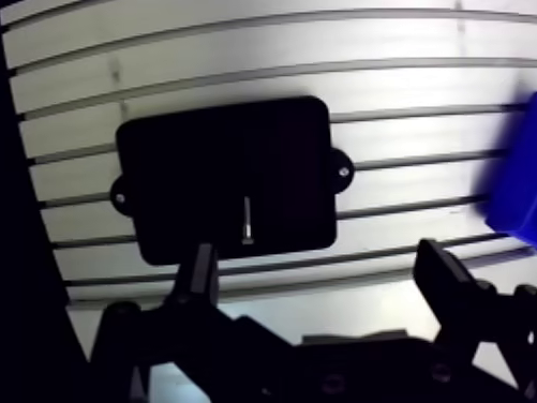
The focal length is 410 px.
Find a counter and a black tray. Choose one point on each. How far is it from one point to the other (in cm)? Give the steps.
Counter: at (222, 65), depth: about 36.5 cm
Black tray: at (181, 161), depth: about 38.4 cm
Gap across the image: about 9.6 cm
Depth gap = 38.4 - 36.5 = 1.9 cm
Distance = sqrt(gap across the image^2 + depth gap^2) = sqrt(9.6^2 + 1.9^2) = 9.8 cm
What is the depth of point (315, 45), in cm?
35.7
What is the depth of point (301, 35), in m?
0.35
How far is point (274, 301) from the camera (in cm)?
43.9
